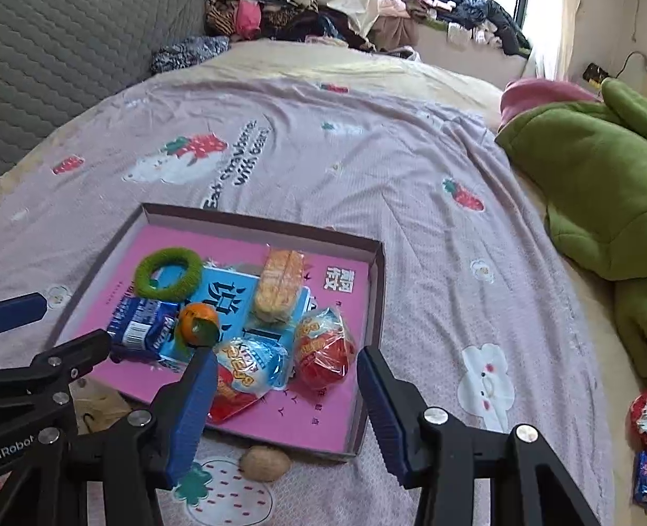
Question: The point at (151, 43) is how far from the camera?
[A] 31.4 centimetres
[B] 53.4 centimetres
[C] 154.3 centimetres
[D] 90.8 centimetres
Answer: D

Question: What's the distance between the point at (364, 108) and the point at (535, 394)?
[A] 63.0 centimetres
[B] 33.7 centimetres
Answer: A

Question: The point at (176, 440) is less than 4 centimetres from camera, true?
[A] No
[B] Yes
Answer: A

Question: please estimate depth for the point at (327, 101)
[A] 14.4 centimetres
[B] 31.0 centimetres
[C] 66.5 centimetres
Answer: C

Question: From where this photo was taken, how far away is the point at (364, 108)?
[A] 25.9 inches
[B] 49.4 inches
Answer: A

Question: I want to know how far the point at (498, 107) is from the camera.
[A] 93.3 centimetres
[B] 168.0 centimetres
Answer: A

